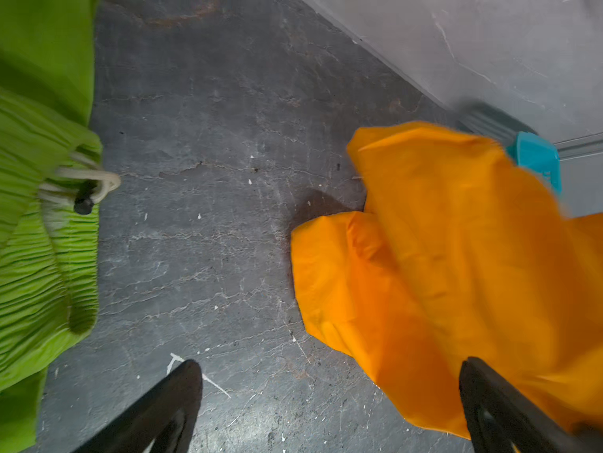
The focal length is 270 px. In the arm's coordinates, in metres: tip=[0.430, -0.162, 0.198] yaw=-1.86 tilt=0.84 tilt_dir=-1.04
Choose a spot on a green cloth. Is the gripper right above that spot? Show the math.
Green cloth: at (25, 244)
Going straight down, the gripper lands at: (205, 307)
Error right in the picture ≈ -0.104 m
Error up in the picture ≈ 0.049 m
Picture right, in the arm's axes = (cos(yaw), sin(yaw)) = (cos(-1.86), sin(-1.86)) = (-0.285, -0.958)
Picture up, in the arm's axes = (-sin(yaw), cos(yaw)) = (0.958, -0.285)
Move = error right · picture right + error up · picture up = -0.104 · (-0.285, -0.958) + 0.049 · (0.958, -0.285) = (0.077, 0.086) m
New position = tip + move = (0.430, -0.162) + (0.077, 0.086) = (0.507, -0.076) m
Length of the move = √(0.077² + 0.086²) = 0.115 m
Lined up (within 0.02 m)? 0.115 ≥ 0.02, so no
